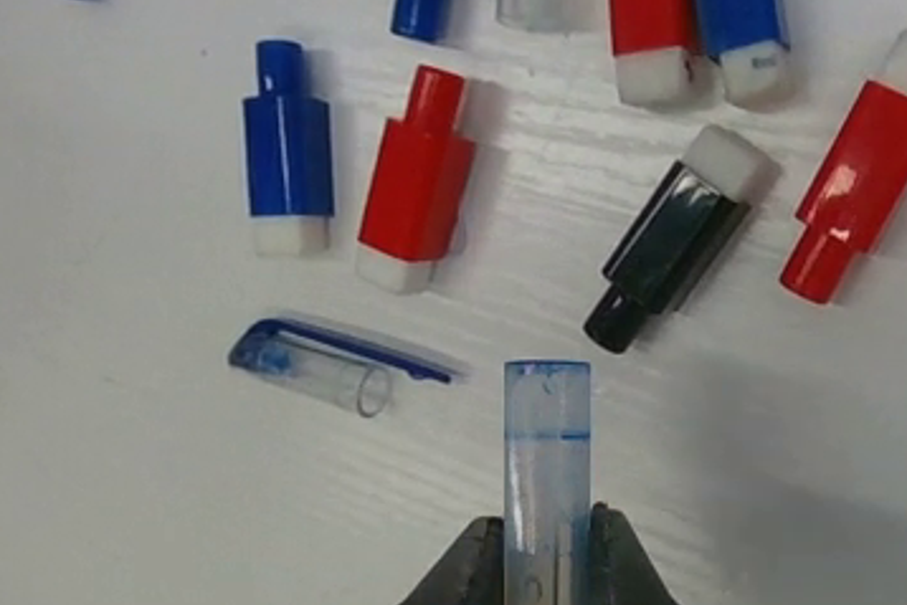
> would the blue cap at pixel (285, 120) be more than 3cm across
No
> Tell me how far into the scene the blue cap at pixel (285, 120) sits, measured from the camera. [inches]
7in
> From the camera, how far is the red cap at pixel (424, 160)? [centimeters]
17cm
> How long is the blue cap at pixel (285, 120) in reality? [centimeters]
3cm
